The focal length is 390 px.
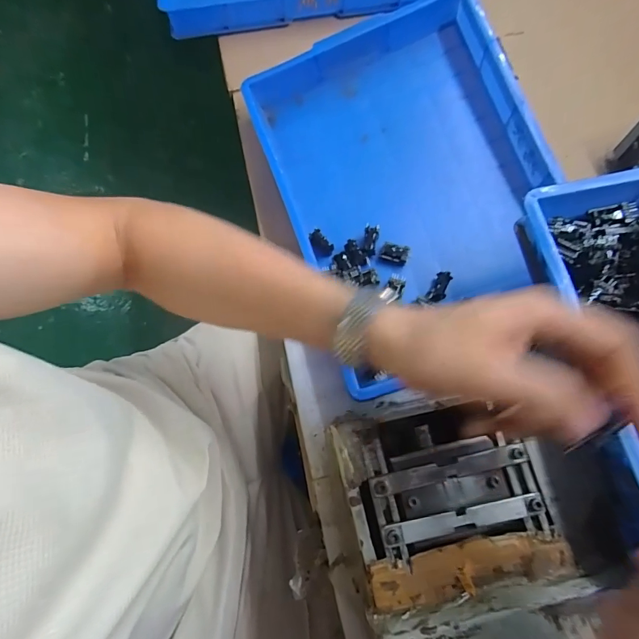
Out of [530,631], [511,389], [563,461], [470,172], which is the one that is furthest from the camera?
[470,172]

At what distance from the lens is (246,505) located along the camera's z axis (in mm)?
456

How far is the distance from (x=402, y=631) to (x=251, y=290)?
25.6 cm

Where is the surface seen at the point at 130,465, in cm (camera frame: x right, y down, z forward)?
(-15.1, 11.7, 31.6)

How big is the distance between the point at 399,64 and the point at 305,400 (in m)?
0.420

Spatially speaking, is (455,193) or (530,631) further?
(455,193)

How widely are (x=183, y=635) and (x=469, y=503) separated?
11.33 inches

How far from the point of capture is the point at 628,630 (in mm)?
180

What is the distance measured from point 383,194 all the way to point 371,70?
0.155 m

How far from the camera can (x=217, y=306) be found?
1.045 ft

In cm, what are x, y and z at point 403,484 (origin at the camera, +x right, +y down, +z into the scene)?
(6.3, 12.4, 29.7)

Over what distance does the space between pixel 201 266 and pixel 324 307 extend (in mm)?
104

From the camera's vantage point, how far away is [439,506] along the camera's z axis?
29.8cm

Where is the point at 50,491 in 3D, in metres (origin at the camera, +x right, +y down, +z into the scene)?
(-0.173, 0.110, 0.253)

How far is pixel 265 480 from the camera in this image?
49.3 centimetres

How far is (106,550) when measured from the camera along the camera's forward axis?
0.872ft

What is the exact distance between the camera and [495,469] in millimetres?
298

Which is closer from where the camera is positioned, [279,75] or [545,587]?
[545,587]

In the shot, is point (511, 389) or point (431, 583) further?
point (431, 583)

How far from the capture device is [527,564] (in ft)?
0.924

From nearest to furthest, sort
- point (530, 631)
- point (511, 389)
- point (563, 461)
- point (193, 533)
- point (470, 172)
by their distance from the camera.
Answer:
point (511, 389)
point (530, 631)
point (563, 461)
point (193, 533)
point (470, 172)

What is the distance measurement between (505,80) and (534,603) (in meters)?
0.479

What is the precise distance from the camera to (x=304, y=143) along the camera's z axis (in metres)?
0.517
